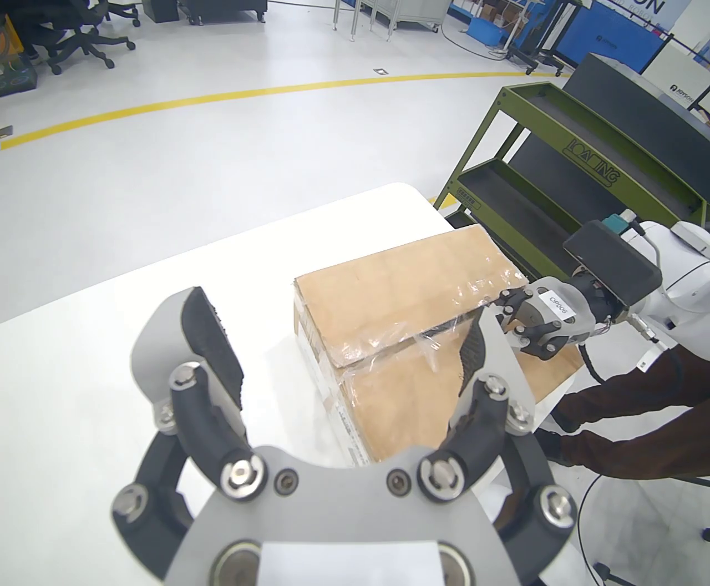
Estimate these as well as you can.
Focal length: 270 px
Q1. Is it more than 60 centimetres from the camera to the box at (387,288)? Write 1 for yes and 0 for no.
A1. 0

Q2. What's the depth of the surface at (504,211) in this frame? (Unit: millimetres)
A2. 1017 millimetres

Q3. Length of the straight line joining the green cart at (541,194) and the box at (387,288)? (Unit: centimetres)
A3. 115.8 centimetres

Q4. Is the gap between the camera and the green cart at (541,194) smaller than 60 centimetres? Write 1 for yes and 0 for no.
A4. 0

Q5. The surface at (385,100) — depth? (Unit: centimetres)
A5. 217.4 centimetres

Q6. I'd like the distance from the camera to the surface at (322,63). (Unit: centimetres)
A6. 230.4 centimetres

